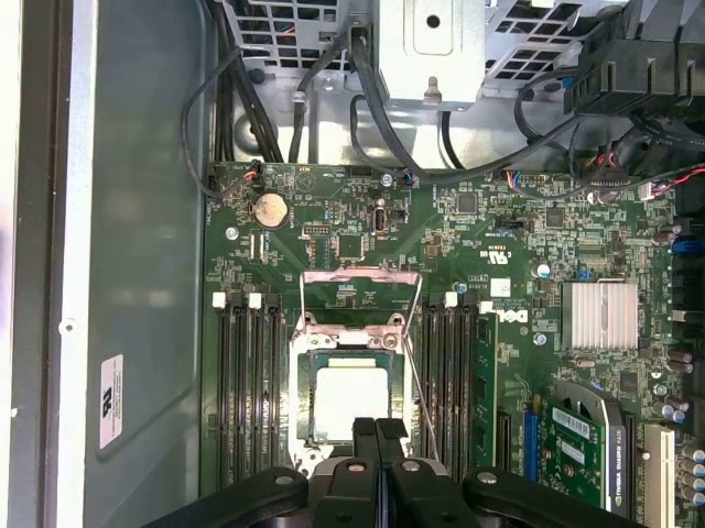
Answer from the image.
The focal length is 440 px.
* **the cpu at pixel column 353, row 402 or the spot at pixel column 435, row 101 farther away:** The cpu at pixel column 353, row 402
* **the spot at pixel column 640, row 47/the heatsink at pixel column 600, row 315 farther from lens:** The heatsink at pixel column 600, row 315
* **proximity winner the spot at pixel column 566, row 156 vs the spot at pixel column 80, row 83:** The spot at pixel column 80, row 83
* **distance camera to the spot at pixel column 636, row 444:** 0.283 metres
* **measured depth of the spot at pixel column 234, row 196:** 0.270 metres
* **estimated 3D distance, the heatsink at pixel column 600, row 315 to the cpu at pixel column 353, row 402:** 0.166 metres
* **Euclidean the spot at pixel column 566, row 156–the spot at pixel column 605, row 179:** 0.029 metres
